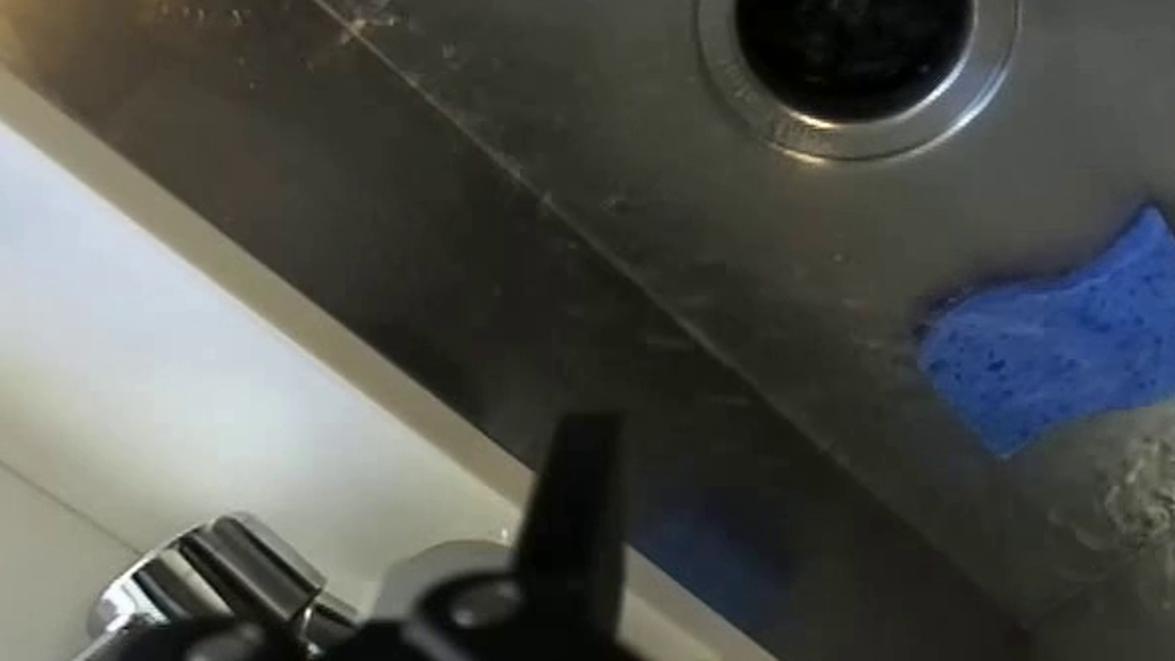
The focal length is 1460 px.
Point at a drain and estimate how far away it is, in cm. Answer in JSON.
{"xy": [854, 4], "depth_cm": 52.5}
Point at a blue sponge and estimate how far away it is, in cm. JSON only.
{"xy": [1080, 338], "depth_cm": 58.1}
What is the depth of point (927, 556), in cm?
65.3
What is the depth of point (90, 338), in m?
0.40
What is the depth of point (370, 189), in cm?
49.9
